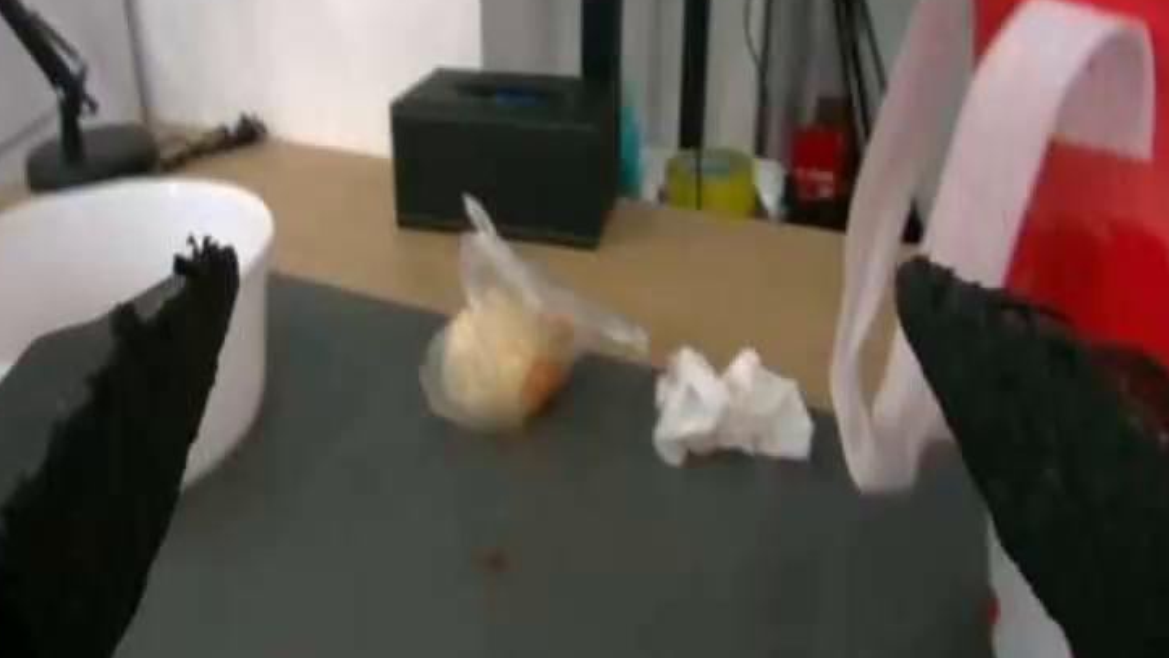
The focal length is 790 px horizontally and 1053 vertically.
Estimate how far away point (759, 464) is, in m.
0.48
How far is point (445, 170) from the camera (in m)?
0.74
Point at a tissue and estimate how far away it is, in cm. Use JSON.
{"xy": [733, 403], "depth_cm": 48.7}
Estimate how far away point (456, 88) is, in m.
0.79
